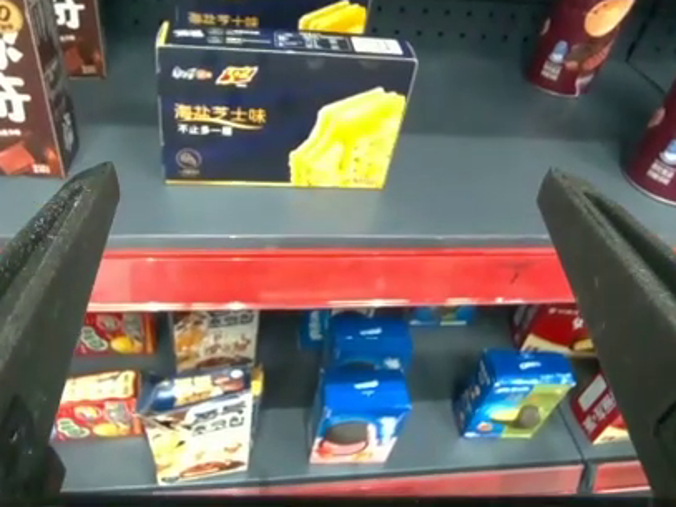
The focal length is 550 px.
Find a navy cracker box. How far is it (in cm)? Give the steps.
Location: (283, 100)
Opposite edges: (158, 102), (402, 116)
Apparent size = √((402 - 158)² + (116 - 102)²) = 244 px
Real size ≈ 15.9 cm
Distance from the camera = focal length × real size / apparent size = 550 × 15.9 / 244 = 35.8 cm
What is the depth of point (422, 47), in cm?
59.9
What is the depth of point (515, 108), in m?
0.53
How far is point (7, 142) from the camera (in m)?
0.36
